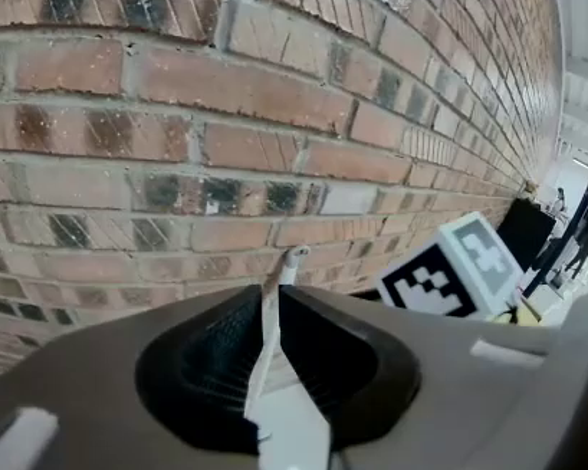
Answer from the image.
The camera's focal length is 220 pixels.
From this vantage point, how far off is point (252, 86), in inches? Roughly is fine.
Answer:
That's 7 in.
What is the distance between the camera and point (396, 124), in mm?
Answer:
Maybe 296 mm.
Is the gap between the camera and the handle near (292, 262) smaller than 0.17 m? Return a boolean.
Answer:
false
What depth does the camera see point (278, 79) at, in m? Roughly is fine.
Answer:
0.18 m from the camera.
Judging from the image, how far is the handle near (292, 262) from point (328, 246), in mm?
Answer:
About 79 mm.
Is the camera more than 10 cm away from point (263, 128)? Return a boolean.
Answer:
true
